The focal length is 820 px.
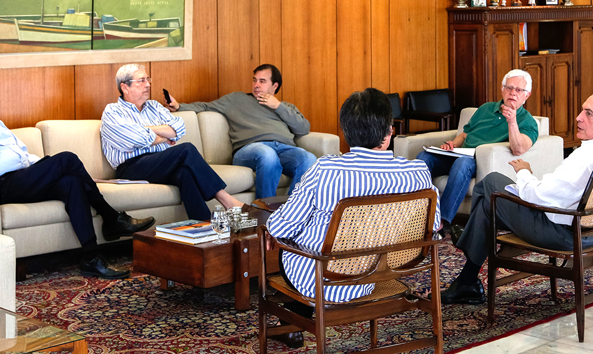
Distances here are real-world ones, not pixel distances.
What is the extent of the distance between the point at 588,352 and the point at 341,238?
1367 mm

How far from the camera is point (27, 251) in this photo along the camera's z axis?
4.72 meters

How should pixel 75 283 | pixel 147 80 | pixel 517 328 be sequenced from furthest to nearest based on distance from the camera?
pixel 147 80
pixel 75 283
pixel 517 328

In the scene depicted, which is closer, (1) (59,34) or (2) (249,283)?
(2) (249,283)

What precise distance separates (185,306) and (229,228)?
0.46 m

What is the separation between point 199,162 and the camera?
17.5 ft

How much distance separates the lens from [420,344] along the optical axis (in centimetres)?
299

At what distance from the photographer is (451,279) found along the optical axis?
4.67 meters

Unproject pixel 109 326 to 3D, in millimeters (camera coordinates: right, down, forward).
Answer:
(-891, 710, 3935)

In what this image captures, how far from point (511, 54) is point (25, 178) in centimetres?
537

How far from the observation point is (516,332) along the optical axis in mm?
3757

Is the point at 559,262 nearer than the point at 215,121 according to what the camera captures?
Yes

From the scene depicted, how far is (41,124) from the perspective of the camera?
17.8 feet

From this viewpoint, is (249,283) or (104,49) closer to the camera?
(249,283)

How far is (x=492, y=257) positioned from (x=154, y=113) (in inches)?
112

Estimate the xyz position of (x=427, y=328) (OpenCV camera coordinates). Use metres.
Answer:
(0.60, 0.70, 3.83)

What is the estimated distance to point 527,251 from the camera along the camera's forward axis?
374cm

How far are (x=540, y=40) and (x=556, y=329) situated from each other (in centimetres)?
635

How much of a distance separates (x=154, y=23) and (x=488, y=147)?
265cm

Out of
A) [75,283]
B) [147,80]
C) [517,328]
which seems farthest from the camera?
[147,80]

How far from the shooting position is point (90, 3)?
232 inches

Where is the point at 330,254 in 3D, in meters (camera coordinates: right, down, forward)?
(0.11, 0.26, 2.78)

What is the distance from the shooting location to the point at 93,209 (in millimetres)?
5046
